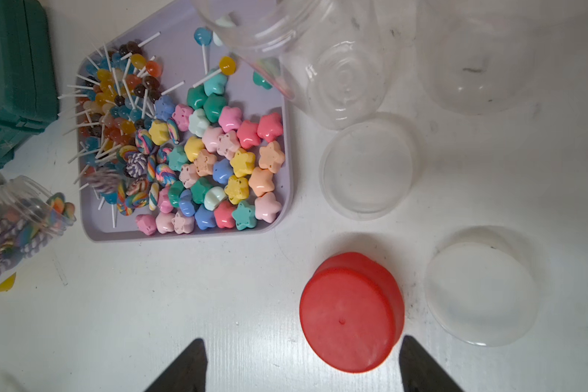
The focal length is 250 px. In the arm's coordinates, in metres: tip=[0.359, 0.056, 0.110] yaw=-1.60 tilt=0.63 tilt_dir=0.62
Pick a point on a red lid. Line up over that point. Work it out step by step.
Red lid: pixel (347, 318)
Where the gripper would land: (342, 299)
Gap right in the image ≈ 0.003 m
Gap up in the image ≈ -0.011 m
Image right, in the arm's axes = (cos(yaw), sin(yaw)) = (cos(-1.60), sin(-1.60)) = (-0.029, -1.000)
Image up, in the arm's axes = (-sin(yaw), cos(yaw)) = (1.000, -0.029)
Move = gap right × image right + gap up × image up = 0.003 × (-0.029, -1.000) + (-0.011) × (1.000, -0.029) = (-0.011, -0.003) m
New position = tip + move = (0.359, 0.056) + (-0.011, -0.003) = (0.348, 0.053) m
Length of the move = √((-0.011)² + (-0.003)²) = 0.011 m
Lined up before the move (within 0.02 m)? 0.011 < 0.02, so yes
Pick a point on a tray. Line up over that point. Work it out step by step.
Tray: pixel (181, 57)
Where the gripper would land: (342, 299)
Gap right in the image ≈ -0.177 m
Gap up in the image ≈ 0.205 m
Image right, in the arm's axes = (cos(yaw), sin(yaw)) = (cos(-1.60), sin(-1.60)) = (-0.029, -1.000)
Image up, in the arm's axes = (-sin(yaw), cos(yaw)) = (1.000, -0.029)
Move = gap right × image right + gap up × image up = -0.177 × (-0.029, -1.000) + 0.205 × (1.000, -0.029) = (0.210, 0.171) m
New position = tip + move = (0.359, 0.056) + (0.210, 0.171) = (0.569, 0.227) m
Length of the move = √(0.210² + 0.171²) = 0.271 m
Lined up before the move (within 0.02 m)? 0.271 ≥ 0.02, so no
